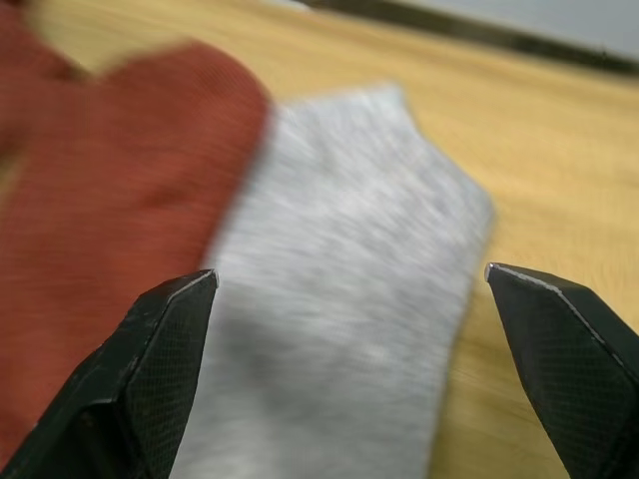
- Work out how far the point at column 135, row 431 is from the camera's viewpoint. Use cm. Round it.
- 6 cm
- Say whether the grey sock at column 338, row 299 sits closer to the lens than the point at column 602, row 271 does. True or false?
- true
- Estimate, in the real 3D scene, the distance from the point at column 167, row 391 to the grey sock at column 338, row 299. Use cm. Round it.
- 5 cm
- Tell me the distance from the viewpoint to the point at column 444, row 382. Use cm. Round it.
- 11 cm
